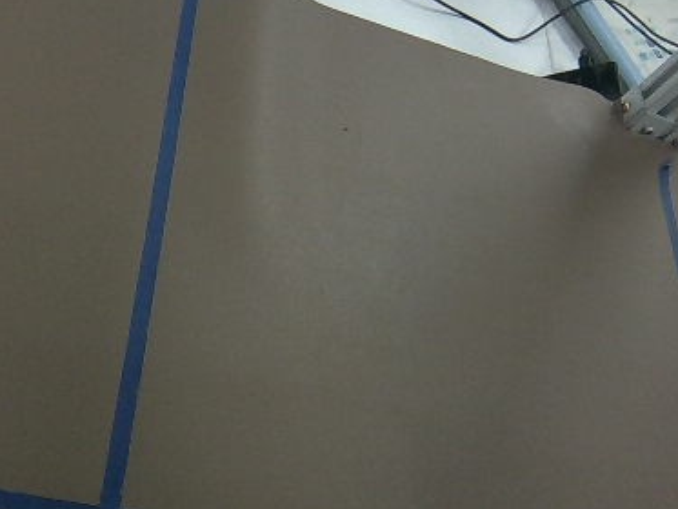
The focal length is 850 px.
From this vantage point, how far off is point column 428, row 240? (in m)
0.564 meters
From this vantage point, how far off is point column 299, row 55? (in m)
0.600 meters
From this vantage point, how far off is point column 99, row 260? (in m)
0.451 meters
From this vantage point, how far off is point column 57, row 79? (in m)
0.499 meters
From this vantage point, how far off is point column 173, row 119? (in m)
0.523 meters
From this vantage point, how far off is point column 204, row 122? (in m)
0.531 meters
